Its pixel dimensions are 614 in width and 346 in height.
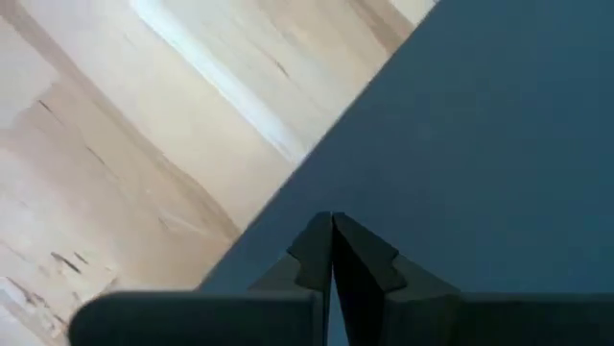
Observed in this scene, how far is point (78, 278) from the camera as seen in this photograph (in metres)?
0.143

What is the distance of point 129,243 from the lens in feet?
0.472

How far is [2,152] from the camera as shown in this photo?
143 millimetres

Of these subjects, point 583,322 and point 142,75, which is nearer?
point 583,322

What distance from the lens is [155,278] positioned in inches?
5.66

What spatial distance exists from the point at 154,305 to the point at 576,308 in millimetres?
46

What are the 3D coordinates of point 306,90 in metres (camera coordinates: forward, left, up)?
(0.147, 0.000, 0.040)

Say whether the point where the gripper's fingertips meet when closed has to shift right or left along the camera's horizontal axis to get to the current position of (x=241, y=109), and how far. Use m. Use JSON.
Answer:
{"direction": "left", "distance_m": 0.042}

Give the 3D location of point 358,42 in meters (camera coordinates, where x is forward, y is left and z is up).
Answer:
(0.148, -0.024, 0.063)

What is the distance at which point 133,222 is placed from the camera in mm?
144

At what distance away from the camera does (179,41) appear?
5.77 inches

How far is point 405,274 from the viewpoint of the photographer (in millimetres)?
62

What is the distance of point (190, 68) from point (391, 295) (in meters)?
0.135

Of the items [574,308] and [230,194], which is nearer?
[574,308]

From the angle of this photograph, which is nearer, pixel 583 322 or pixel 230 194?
pixel 583 322

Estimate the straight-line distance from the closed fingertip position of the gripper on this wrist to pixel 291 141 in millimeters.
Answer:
54

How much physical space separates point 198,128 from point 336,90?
6.7 centimetres

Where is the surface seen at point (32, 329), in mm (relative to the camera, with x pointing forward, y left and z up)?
(142, 127, -71)

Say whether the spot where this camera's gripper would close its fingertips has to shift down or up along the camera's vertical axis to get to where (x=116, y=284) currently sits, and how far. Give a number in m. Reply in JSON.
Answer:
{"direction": "down", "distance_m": 0.033}

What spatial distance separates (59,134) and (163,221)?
2.50 inches

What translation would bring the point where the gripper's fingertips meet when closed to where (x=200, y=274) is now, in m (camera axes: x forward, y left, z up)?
(0.035, 0.061, -0.028)

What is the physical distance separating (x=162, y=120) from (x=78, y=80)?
44mm

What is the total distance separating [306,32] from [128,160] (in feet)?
0.340

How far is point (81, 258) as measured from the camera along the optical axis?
143 mm

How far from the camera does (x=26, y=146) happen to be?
14.3 centimetres
